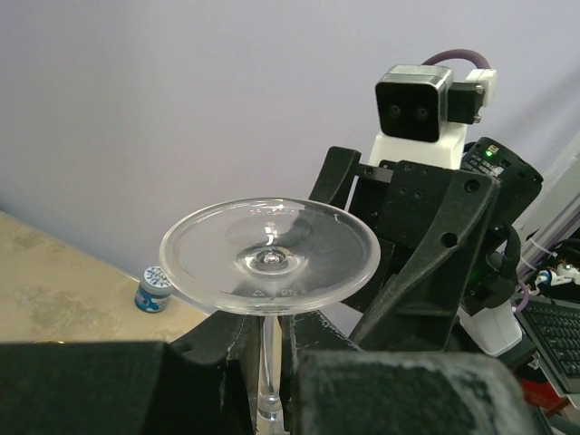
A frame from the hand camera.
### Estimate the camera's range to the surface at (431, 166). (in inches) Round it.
8 inches

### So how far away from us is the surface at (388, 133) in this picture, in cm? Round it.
24 centimetres

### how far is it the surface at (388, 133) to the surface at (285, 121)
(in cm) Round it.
41 centimetres

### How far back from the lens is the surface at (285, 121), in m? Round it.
0.62 metres

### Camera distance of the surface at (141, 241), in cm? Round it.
76 centimetres

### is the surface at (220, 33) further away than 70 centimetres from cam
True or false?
false

